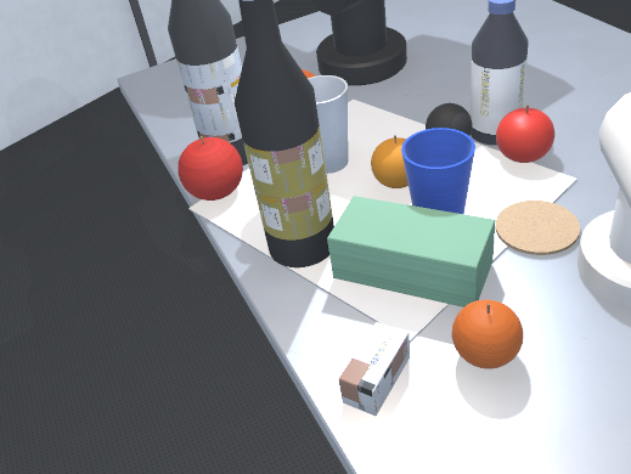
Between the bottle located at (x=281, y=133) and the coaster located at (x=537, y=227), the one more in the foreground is the bottle.
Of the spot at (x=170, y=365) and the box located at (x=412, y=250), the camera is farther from the spot at (x=170, y=365).
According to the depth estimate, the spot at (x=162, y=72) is 114 cm from the camera.
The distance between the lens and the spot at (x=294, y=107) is 61 cm.
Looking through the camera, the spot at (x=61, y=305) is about 206 cm away.
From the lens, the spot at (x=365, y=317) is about 67 cm away.
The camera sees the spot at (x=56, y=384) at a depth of 182 cm.
